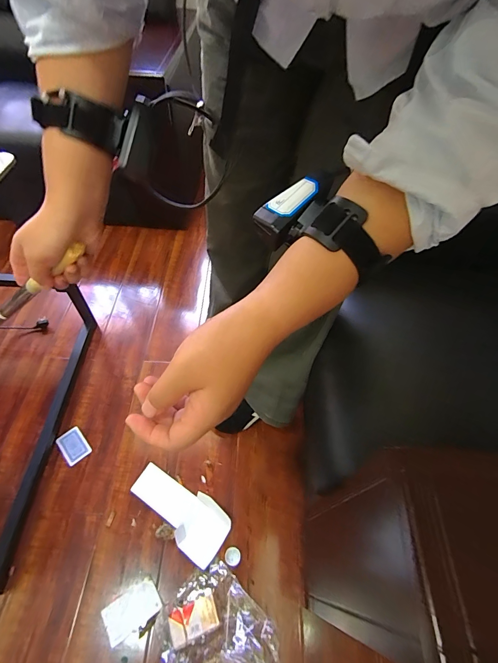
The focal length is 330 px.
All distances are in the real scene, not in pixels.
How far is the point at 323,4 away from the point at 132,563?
0.87 m

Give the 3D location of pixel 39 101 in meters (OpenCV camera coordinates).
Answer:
(-0.186, -0.205, 0.290)

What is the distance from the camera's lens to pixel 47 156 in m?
0.31

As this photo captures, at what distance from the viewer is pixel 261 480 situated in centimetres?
76.1

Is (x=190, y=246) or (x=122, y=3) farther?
(x=190, y=246)

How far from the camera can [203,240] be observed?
1229mm

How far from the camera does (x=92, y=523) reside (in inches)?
27.80

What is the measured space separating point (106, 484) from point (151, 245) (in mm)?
793

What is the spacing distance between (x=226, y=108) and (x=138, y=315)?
0.73m

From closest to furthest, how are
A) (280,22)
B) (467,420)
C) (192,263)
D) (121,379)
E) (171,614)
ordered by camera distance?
(280,22), (171,614), (467,420), (121,379), (192,263)

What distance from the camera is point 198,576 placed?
2.124ft

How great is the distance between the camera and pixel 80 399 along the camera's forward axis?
2.829ft

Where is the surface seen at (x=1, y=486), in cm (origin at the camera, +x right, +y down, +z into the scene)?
(-56.1, 35.1, 73.6)

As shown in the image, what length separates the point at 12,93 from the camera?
3.430 feet

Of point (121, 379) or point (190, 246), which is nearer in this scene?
point (121, 379)

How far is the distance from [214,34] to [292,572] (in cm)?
91.5

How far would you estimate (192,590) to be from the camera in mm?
634

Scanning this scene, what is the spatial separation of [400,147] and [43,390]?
95.9 centimetres

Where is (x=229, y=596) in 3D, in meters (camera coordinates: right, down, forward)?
(-0.037, 0.512, 0.626)

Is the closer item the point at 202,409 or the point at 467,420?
the point at 202,409

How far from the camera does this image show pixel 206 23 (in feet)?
1.34

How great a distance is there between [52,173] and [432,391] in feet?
2.69

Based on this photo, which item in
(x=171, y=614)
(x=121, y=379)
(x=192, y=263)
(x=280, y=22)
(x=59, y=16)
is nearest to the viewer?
(x=59, y=16)
